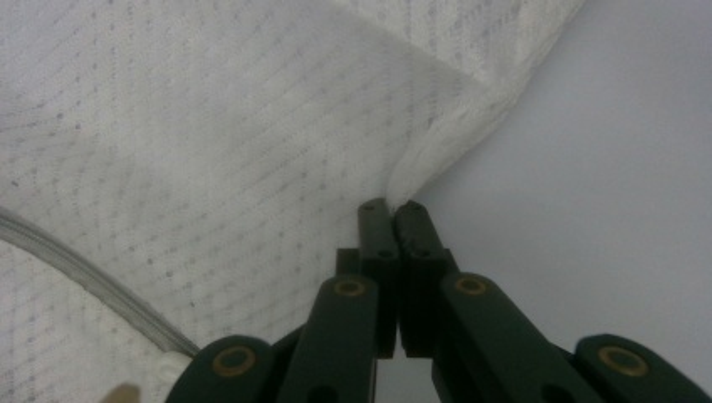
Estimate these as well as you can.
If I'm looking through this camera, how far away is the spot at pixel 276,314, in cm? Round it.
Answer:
13 centimeters
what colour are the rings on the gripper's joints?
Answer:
Gold or brass
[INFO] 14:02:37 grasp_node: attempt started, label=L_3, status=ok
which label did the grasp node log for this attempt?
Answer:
L_3
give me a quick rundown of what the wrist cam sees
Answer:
A dark two-finger gripper is closed on the edge of a piece of perforated fabric. The fabric covers the left and top of the view, with a long thin strip running across its lower left. The right side is a plain, pale surface with nothing on it.
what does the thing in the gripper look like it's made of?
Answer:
Thin mesh fabric
